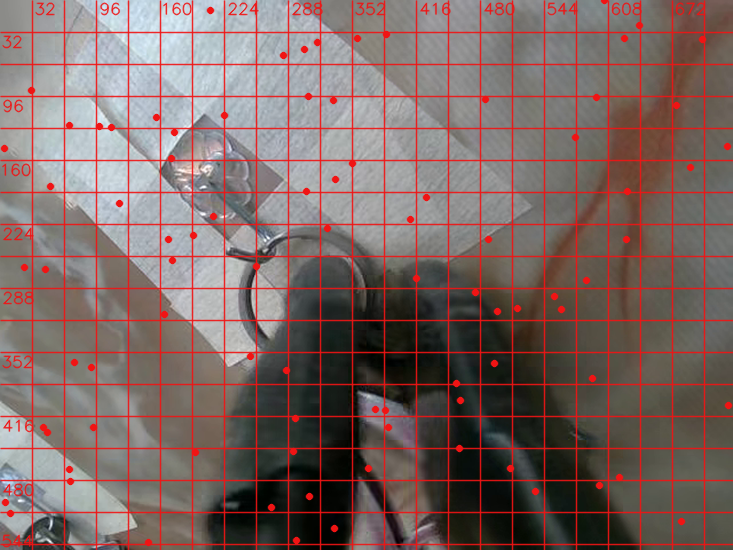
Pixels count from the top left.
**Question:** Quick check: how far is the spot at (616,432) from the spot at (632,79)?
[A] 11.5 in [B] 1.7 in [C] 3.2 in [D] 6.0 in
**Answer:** [C] 3.2 in

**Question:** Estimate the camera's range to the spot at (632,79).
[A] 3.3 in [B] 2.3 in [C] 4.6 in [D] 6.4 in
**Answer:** [A] 3.3 in

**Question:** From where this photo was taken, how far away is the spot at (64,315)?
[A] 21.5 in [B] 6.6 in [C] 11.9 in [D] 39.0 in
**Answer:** [B] 6.6 in

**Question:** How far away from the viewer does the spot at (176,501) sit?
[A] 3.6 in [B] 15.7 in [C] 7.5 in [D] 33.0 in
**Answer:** [C] 7.5 in

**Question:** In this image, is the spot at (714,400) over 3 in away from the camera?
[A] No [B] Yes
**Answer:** [B] Yes

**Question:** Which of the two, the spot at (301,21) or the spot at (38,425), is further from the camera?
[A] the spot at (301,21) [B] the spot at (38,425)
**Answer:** [B] the spot at (38,425)

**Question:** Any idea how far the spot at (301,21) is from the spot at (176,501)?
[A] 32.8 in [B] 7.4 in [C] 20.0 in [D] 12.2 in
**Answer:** [B] 7.4 in

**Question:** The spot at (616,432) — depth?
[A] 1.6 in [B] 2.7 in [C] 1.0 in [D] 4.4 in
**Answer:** [D] 4.4 in

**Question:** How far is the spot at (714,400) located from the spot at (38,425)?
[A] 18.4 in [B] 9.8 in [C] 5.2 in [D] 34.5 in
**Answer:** [B] 9.8 in

